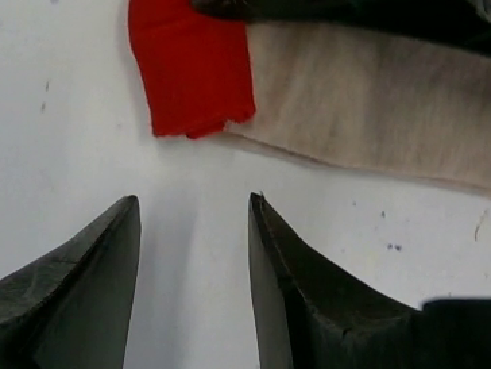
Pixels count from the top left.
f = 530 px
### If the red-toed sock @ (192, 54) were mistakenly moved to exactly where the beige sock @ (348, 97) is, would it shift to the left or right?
right

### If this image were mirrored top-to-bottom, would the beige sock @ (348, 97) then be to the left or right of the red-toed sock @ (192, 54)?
right

